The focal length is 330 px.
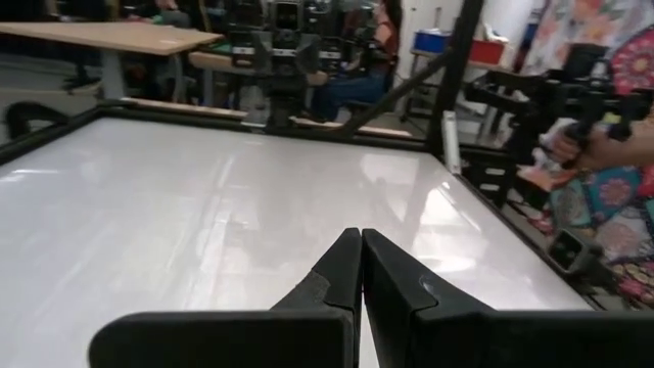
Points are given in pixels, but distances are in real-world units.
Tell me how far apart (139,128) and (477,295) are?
0.656 meters

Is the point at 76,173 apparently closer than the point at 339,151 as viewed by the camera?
Yes

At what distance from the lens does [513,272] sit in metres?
0.401

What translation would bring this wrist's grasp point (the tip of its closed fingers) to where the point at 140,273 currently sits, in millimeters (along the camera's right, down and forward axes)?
(-181, 59, 186)

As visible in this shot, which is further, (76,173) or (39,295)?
(76,173)

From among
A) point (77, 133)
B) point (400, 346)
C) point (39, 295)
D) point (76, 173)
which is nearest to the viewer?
point (400, 346)

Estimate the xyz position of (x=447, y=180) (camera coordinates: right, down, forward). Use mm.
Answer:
(233, -12, 658)

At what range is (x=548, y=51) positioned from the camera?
8.223 feet

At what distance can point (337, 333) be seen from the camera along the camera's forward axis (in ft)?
0.117

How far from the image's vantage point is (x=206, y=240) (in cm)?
35.7

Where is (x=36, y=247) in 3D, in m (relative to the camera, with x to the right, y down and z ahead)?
(-0.269, 0.056, 0.299)

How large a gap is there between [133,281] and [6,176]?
0.868 feet

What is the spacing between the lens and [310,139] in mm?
767

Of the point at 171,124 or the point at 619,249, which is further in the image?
the point at 619,249

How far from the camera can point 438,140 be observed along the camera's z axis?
30.31 inches

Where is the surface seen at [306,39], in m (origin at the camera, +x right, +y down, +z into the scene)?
(-0.041, -0.249, 0.559)

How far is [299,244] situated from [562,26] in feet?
9.688

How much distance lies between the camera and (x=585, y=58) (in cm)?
63.8

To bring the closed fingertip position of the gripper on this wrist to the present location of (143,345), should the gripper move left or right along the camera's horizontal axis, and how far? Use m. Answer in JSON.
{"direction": "left", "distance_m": 0.031}

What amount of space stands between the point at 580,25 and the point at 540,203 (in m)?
1.281

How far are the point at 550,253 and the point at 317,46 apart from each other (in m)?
0.466

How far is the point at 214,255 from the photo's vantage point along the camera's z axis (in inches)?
13.32

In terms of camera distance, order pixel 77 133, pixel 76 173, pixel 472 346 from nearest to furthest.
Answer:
pixel 472 346
pixel 76 173
pixel 77 133

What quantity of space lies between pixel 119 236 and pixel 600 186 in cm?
257.3

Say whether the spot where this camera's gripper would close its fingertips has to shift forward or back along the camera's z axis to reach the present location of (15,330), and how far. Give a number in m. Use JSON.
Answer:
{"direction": "forward", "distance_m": 0.118}

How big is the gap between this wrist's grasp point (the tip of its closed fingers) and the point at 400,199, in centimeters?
44.0

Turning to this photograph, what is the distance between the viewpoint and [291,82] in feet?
1.919
